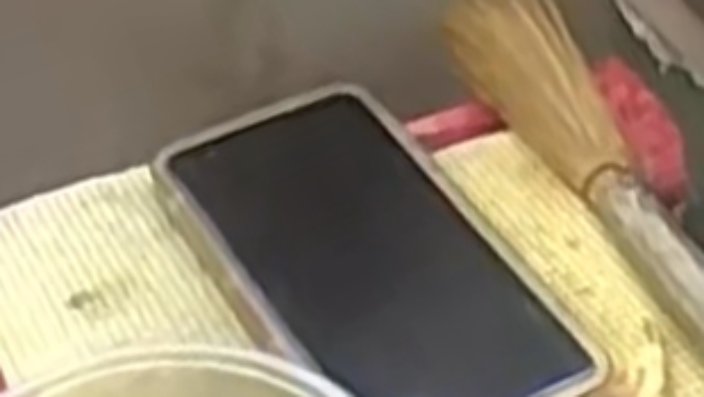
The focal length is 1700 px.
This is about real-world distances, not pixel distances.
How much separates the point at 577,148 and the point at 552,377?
0.296 ft

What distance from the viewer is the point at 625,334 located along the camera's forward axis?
1.571 feet

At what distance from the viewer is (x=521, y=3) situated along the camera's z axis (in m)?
0.581

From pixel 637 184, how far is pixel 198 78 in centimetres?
26.9

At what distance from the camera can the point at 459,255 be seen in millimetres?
498

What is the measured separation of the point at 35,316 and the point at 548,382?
0.501 feet

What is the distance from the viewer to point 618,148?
1.723 ft

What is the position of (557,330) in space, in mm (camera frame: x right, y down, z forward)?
(57, 36, 469)

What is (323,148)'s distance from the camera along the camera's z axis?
0.535 metres

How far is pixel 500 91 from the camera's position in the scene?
1.835 ft

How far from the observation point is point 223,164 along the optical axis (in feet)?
1.754

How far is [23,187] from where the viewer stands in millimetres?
733

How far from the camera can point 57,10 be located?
0.714 metres

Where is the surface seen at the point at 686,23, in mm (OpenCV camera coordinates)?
(94, -49, 480)

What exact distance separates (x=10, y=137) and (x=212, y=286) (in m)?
0.255

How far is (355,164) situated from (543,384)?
10.5cm

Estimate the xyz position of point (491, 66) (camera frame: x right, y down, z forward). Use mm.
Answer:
(46, -44, 564)

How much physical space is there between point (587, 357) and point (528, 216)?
0.074 metres
